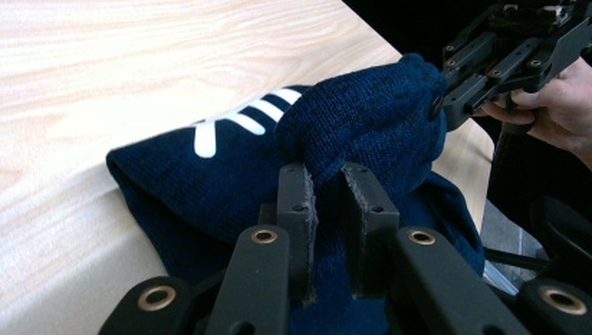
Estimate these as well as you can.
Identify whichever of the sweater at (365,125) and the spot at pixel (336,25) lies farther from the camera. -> the spot at pixel (336,25)
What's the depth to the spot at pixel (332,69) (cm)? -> roughly 33.1 centimetres
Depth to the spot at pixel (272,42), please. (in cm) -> roughly 30.3 centimetres
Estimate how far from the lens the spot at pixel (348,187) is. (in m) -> roughly 0.093 metres
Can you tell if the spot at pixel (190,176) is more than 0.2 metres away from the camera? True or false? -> false
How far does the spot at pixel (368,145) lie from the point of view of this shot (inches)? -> roughly 5.0 inches
